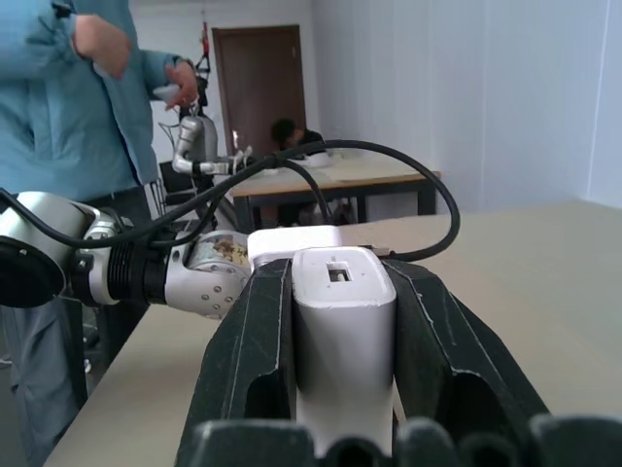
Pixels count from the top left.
* **the point at column 317, row 326 z-depth:** 76 mm
* **depth to the point at column 59, row 280:** 265 mm
* **the white charger located at column 342, row 322 camera range:** 76 mm
* **measured depth of the blue shirt located at column 78, row 107:** 862 mm
